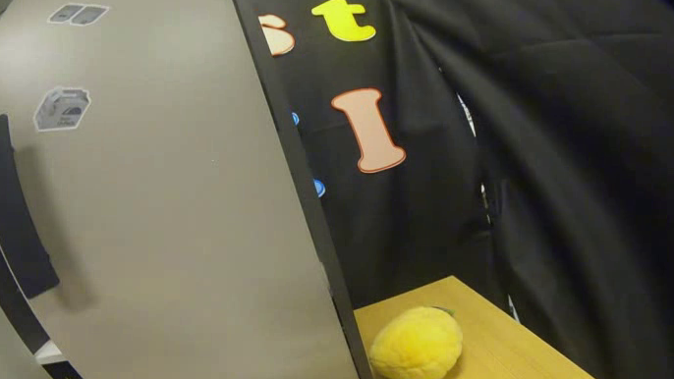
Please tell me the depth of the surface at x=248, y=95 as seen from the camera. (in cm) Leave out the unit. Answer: 24.3
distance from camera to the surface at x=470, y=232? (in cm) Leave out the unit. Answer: 89.3
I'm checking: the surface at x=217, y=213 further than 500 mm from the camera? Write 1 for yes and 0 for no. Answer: 0
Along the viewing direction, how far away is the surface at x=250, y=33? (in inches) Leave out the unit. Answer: 9.8
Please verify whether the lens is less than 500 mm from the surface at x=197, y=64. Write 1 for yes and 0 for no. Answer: 1
